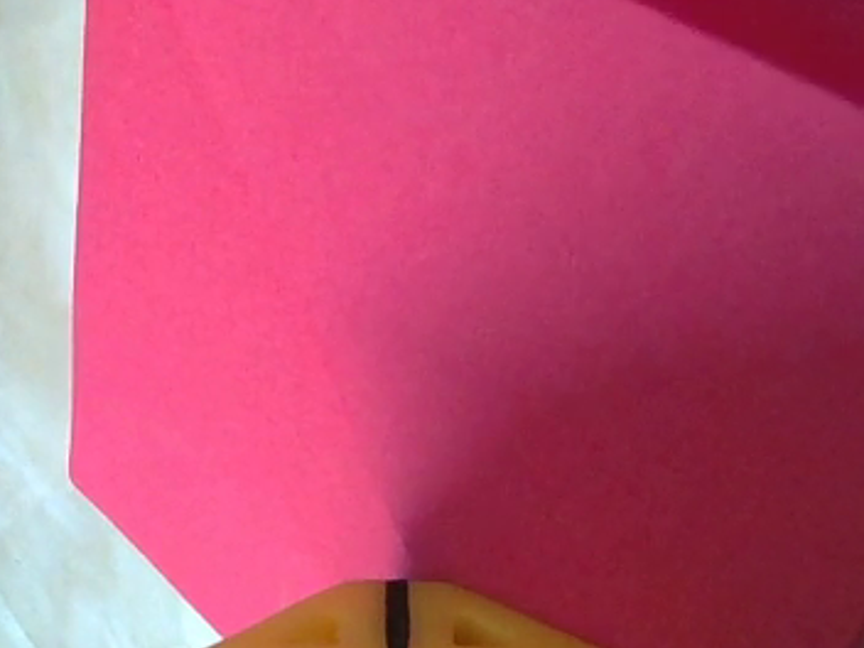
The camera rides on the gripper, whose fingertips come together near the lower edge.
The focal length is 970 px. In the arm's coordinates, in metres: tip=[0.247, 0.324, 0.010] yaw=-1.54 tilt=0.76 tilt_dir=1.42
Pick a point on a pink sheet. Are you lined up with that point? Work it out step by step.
Pink sheet: pixel (546, 236)
Where the gripper would land if lowered vertically: (409, 631)
Gap right in the picture ≈ 0.014 m
Gap up in the picture ≈ 0.044 m
Picture right, in the arm's axes = (cos(yaw), sin(yaw)) = (cos(-1.54), sin(-1.54)) = (0.031, -1.000)
Picture up, in the arm's axes = (-sin(yaw), cos(yaw)) = (1.000, 0.031)
Move = gap right × picture right + gap up × picture up = 0.014 × (0.031, -1.000) + 0.044 × (1.000, 0.031) = (0.044, -0.013) m
Goal = tip + move = (0.247, 0.324) + (0.044, -0.013) = (0.291, 0.311) m
Distance to move = √(0.044² + (-0.013)²) = 0.046 m
Lined up (within 0.02 m)? 0.046 ≥ 0.02, so no
